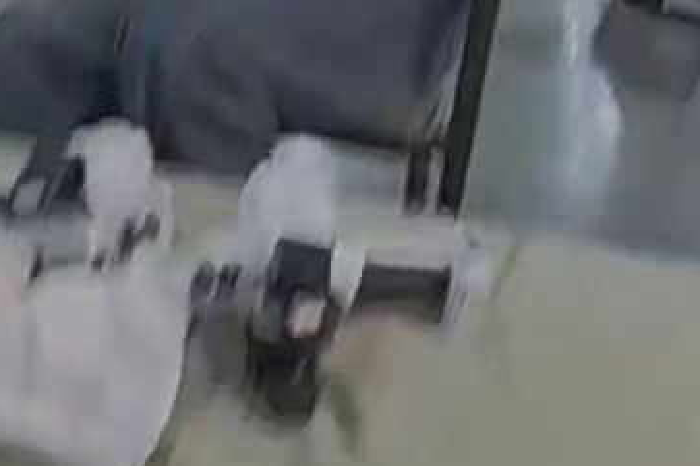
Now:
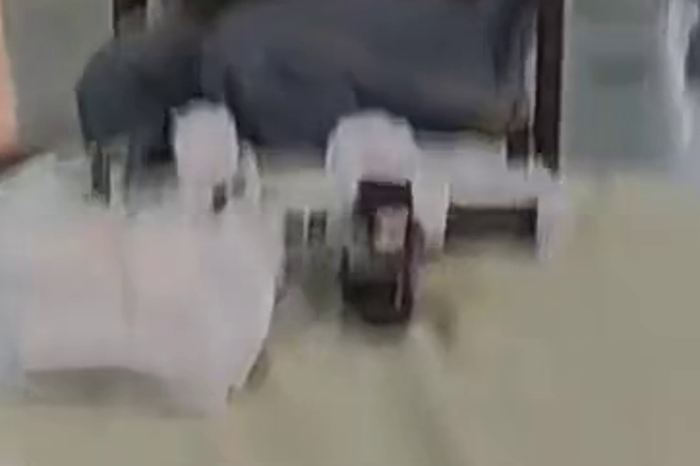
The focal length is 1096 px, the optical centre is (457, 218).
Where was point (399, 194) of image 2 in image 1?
[317, 262]
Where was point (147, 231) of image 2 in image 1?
[54, 287]
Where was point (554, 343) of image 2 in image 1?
[455, 442]
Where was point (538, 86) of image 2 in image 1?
[457, 98]
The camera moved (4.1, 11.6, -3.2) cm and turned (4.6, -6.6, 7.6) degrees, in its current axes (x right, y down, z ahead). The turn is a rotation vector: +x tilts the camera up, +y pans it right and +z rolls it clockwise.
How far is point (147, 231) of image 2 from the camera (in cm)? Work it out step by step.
Same point in image 1: (54, 287)
Lens distortion: too large to triangulate
Depth ~ 73.2 cm
